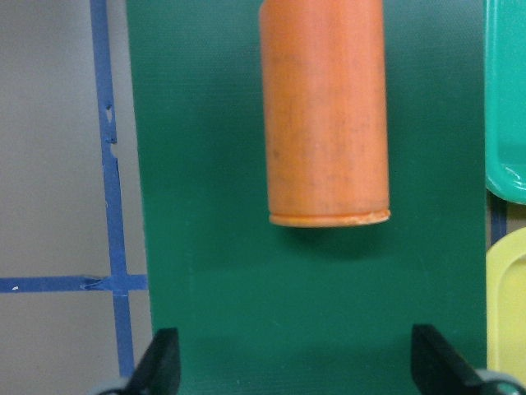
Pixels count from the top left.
How far should you strafe to line up with the orange cylinder at (322, 45) in mm? Digits only. Count right as positive.
Answer: 8
